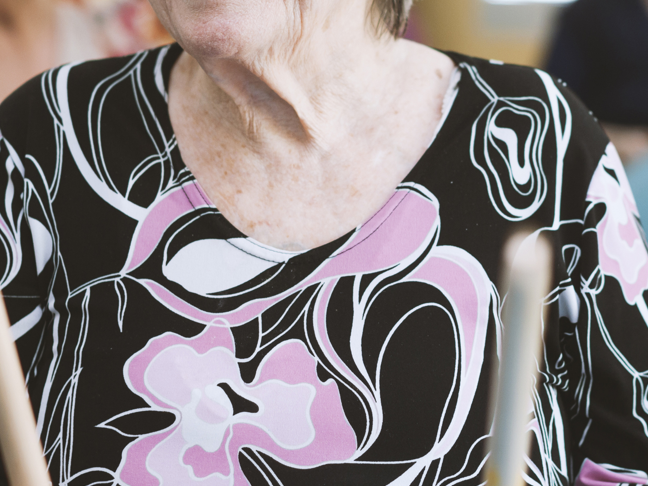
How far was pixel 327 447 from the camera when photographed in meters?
1.11

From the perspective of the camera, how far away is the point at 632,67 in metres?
3.74

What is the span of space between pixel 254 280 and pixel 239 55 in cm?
15

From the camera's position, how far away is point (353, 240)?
3.73 feet

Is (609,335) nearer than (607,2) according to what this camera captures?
Yes

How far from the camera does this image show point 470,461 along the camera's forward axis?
1.13 metres

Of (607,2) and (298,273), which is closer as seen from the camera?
(298,273)

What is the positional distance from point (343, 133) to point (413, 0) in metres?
0.14

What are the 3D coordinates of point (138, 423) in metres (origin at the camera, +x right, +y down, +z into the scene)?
(-0.11, 0.11, 1.12)

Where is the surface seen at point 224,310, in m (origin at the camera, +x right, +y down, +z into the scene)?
(-0.06, 0.04, 1.12)

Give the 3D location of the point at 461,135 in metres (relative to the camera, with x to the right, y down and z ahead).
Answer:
(0.09, -0.07, 1.19)

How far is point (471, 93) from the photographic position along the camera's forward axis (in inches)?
47.7

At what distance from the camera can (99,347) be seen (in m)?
1.13

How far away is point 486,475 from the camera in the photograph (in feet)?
2.50

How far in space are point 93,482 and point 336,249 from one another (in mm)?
208

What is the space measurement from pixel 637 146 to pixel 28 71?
5.41 feet

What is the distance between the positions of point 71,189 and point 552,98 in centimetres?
33

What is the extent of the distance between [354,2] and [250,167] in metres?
0.14

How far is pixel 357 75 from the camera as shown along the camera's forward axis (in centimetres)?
121

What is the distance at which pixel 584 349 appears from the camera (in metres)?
1.16
